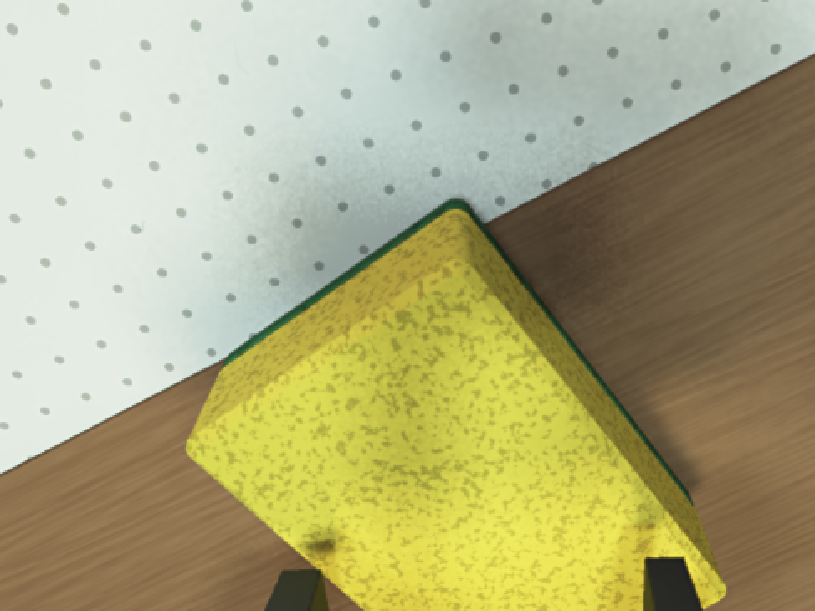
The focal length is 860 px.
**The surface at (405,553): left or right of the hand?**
left

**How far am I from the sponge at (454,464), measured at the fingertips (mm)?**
25

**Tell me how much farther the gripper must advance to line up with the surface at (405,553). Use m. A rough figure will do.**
0.02

